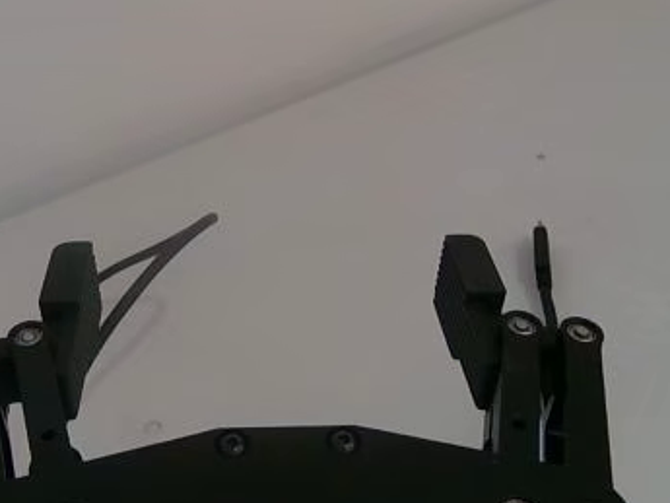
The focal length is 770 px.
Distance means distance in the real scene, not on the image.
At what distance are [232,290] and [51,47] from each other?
205 millimetres

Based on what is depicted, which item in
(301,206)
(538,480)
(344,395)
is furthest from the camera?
(301,206)

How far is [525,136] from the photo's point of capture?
534 mm

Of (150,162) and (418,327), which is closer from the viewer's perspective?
(418,327)

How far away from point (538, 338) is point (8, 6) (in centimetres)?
41.8

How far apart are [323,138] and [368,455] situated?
0.459 meters

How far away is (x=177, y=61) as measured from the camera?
528 millimetres

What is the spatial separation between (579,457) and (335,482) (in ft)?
0.151

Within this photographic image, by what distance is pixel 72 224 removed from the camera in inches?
19.56

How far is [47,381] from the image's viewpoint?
137mm

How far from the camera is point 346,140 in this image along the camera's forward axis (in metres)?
0.553

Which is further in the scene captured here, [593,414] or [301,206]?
[301,206]

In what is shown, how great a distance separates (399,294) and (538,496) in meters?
0.305

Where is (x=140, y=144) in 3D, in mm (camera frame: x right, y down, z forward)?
(-140, -77, 538)

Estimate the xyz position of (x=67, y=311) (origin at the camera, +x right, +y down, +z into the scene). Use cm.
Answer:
(-5.4, 1.2, 14.9)

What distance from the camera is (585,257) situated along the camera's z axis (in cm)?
42.0

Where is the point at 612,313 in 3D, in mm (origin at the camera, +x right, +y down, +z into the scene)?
(131, 29, 382)

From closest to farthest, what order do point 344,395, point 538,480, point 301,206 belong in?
point 538,480, point 344,395, point 301,206

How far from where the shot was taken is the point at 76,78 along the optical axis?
493mm

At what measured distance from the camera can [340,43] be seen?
597mm

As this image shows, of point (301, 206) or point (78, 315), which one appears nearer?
point (78, 315)

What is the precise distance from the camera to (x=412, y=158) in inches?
20.67

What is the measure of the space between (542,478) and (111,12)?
456mm
